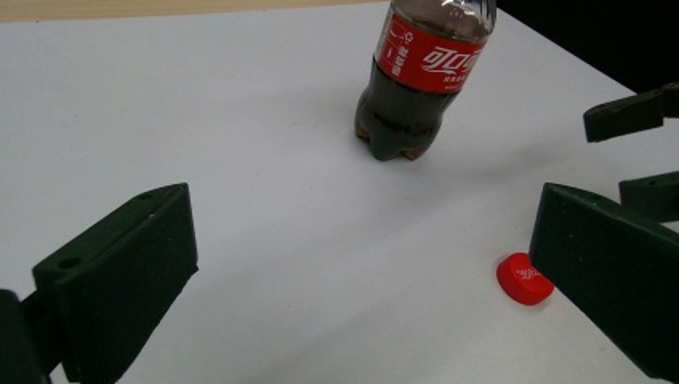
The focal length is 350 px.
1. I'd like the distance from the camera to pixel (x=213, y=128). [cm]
The depth is 24.5cm.
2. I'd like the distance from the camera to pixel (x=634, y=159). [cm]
The depth is 34.1cm.
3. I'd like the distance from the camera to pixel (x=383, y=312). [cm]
The depth is 18.4cm.
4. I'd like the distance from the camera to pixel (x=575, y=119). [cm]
The depth is 37.0cm.
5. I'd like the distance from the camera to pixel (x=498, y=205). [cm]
The depth is 25.6cm.
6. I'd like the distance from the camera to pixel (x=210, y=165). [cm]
The depth is 22.3cm.
